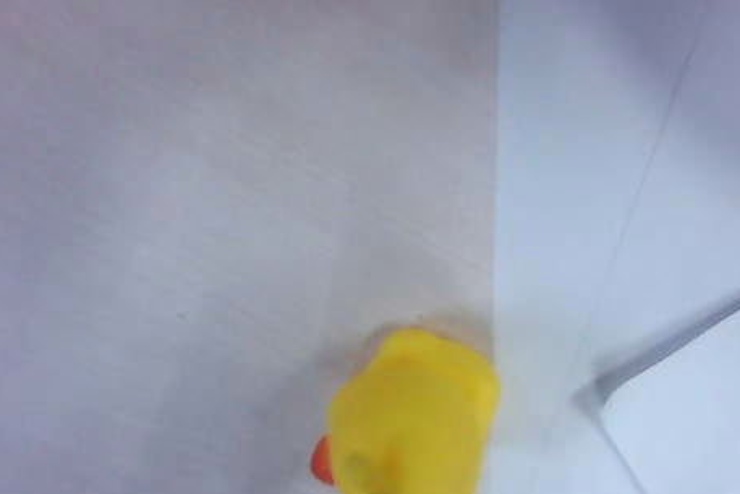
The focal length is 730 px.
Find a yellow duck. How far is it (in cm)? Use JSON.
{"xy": [400, 447], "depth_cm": 15.4}
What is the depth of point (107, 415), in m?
0.21
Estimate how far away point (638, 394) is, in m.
0.20
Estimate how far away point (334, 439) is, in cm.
16.5
